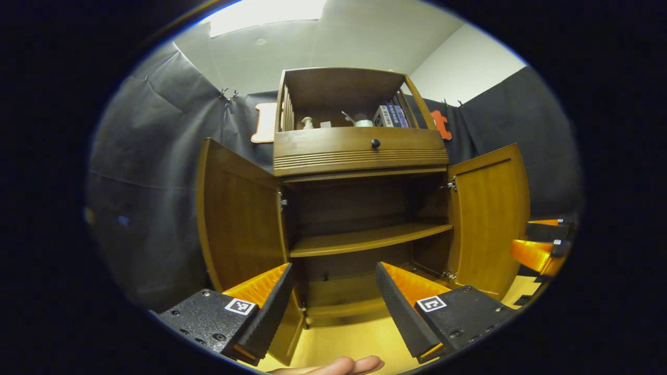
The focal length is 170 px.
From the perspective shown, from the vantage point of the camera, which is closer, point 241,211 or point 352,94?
point 241,211

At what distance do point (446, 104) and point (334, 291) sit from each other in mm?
1650

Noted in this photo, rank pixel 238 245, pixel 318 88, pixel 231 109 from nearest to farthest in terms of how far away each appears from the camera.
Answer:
pixel 238 245 < pixel 318 88 < pixel 231 109

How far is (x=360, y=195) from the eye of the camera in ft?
2.564

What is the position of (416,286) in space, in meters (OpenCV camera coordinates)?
(0.058, 0.076, 0.087)

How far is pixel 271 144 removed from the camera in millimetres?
813

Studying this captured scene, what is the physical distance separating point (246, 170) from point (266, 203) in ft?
0.337

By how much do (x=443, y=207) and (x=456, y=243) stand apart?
15.5 cm

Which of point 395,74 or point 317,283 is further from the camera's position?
point 317,283

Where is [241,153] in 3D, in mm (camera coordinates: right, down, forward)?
(-490, -223, 773)

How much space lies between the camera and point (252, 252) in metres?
0.230

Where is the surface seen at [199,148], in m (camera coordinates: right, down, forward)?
(-0.563, -0.202, 0.517)

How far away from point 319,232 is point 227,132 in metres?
0.790

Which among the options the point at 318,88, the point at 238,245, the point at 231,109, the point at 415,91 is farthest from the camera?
the point at 231,109

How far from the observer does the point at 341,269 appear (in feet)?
2.455

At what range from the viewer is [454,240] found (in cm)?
42.4

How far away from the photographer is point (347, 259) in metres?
0.754

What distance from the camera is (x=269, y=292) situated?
86 mm

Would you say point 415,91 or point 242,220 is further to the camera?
point 415,91

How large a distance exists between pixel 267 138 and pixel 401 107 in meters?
0.721

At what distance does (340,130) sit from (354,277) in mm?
758

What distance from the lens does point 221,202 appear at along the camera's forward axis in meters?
0.173

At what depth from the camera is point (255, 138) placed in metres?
0.799
